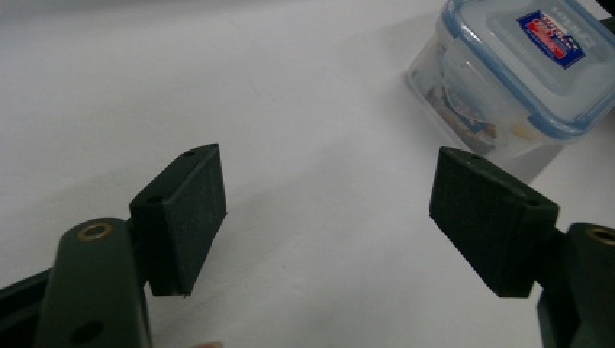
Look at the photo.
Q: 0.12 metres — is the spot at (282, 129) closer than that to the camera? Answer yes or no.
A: No
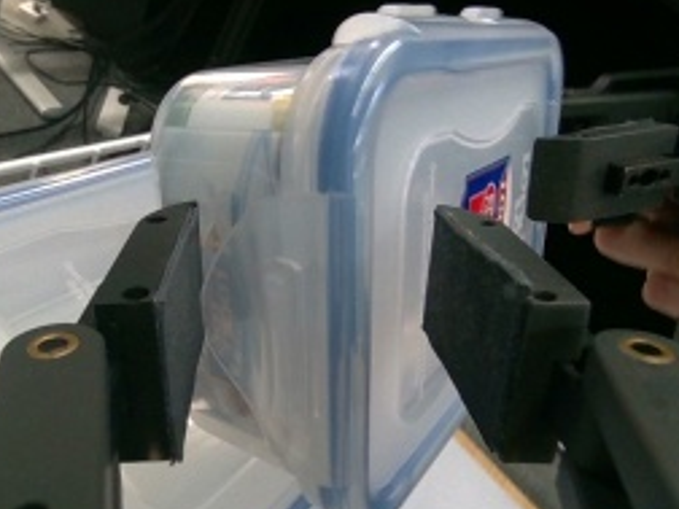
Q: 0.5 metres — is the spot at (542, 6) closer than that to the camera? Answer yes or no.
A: No
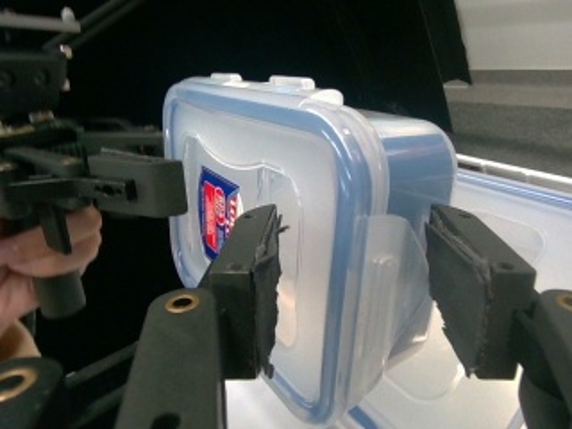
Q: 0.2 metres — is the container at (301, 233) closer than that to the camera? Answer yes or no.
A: Yes
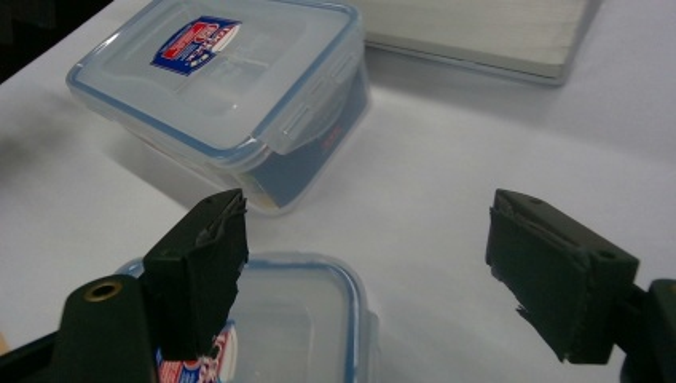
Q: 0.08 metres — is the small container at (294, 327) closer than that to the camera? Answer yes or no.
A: No
